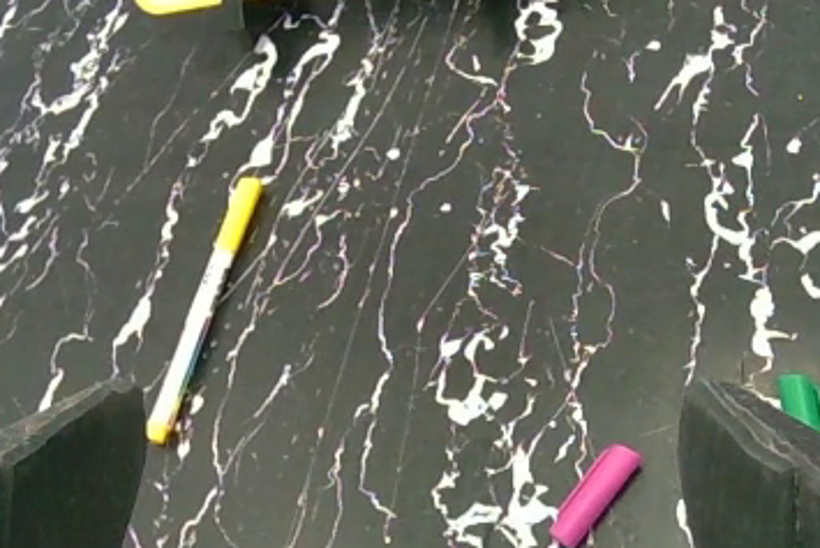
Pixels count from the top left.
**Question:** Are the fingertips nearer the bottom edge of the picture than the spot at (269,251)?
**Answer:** Yes.

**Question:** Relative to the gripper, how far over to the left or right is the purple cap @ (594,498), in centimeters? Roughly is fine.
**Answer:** I'd say 6cm to the right.

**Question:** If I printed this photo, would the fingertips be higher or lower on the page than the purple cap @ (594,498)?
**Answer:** The fingertips are higher in the photo.

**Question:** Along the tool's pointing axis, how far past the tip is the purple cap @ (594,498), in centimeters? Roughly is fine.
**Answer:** The purple cap @ (594,498): 7cm.

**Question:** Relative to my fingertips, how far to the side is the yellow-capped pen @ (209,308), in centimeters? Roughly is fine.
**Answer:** Approximately 11cm to the left.

